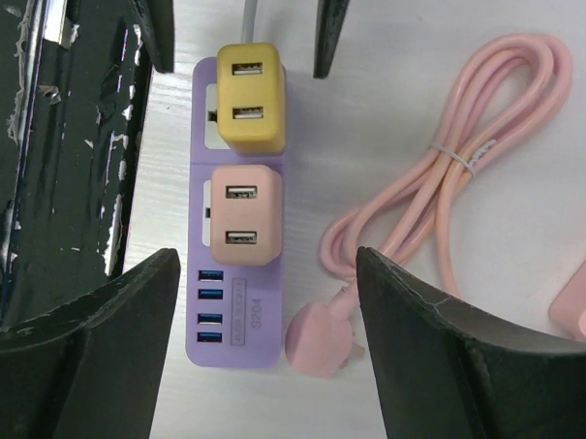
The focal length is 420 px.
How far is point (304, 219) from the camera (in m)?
0.241
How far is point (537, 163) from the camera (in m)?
0.238
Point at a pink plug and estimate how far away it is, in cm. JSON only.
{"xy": [319, 344], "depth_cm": 21.2}
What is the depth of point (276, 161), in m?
0.194
